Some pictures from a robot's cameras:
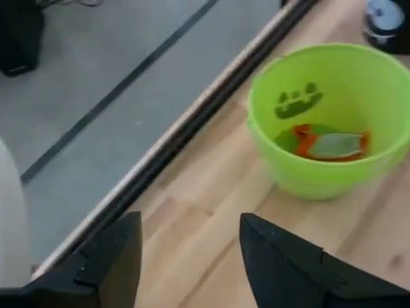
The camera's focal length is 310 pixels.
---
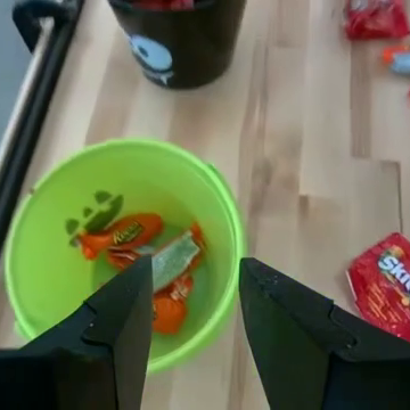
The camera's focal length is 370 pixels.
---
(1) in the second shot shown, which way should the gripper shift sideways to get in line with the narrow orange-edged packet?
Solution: Left
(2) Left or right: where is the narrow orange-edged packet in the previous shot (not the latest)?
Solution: Right
